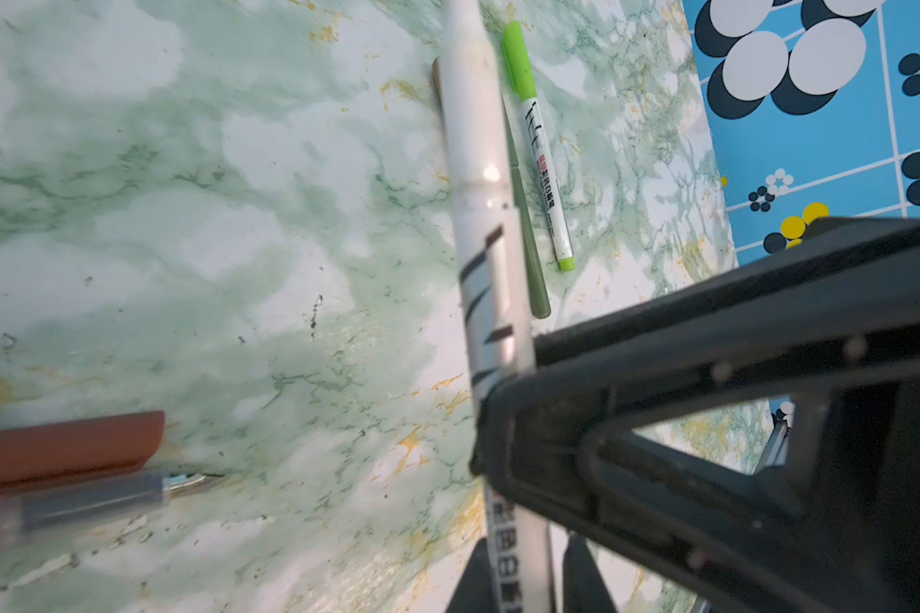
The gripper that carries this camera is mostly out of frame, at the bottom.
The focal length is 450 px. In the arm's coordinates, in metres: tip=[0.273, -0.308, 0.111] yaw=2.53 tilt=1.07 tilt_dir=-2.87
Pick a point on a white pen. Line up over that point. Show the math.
White pen: at (484, 212)
Going straight down, the gripper lands at: (523, 560)
Offset right in the image ≈ -0.040 m
Offset up in the image ≈ 0.051 m
Image right, in the arm's axes = (cos(yaw), sin(yaw)) = (cos(2.53), sin(2.53)) = (-0.819, 0.574)
Image up, in the arm's axes = (-sin(yaw), cos(yaw)) = (-0.574, -0.819)
Move = offset right × image right + offset up × image up = -0.040 × (-0.819, 0.574) + 0.051 × (-0.574, -0.819) = (0.003, -0.065) m
New position = tip + move = (0.273, -0.308) + (0.003, -0.065) = (0.276, -0.373) m
Length of the move = √(0.003² + (-0.065)²) = 0.065 m
Lined up already (within 0.02 m)? 0.065 ≥ 0.02, so no
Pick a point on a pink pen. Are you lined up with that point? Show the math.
Pink pen: at (79, 505)
Going straight down, the gripper lands at: (523, 560)
Offset right in the image ≈ -0.060 m
Offset up in the image ≈ 0.009 m
Image right, in the arm's axes = (cos(yaw), sin(yaw)) = (cos(2.53), sin(2.53)) = (-0.819, 0.574)
Image up, in the arm's axes = (-sin(yaw), cos(yaw)) = (-0.574, -0.819)
Move = offset right × image right + offset up × image up = -0.060 × (-0.819, 0.574) + 0.009 × (-0.574, -0.819) = (0.044, -0.042) m
New position = tip + move = (0.273, -0.308) + (0.044, -0.042) = (0.317, -0.350) m
Length of the move = √(0.044² + (-0.042)²) = 0.061 m
Lined up (within 0.02 m)? 0.061 ≥ 0.02, so no
